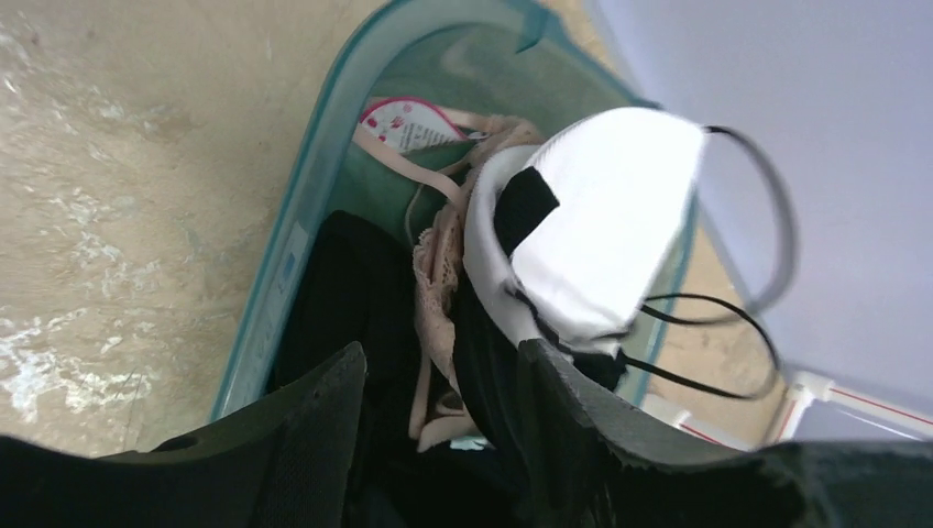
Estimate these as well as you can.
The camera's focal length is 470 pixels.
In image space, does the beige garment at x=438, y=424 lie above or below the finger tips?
below

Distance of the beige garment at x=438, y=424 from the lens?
24.6cm

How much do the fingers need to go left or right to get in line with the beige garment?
1.1cm left

